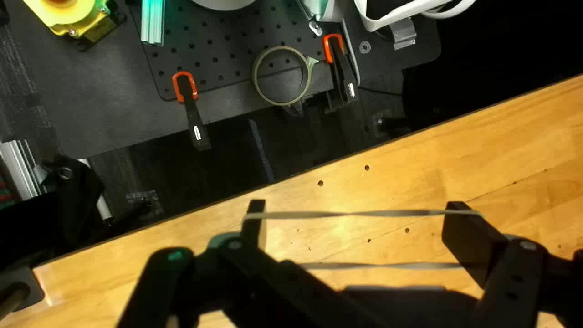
### How wide does the tape roll at (308, 62) measure in cm? A rough figure will do.
9 centimeters

### How far does the tape roll at (308, 62) lie from the point of view of this shot in cm? A rough figure will do.
51 centimeters

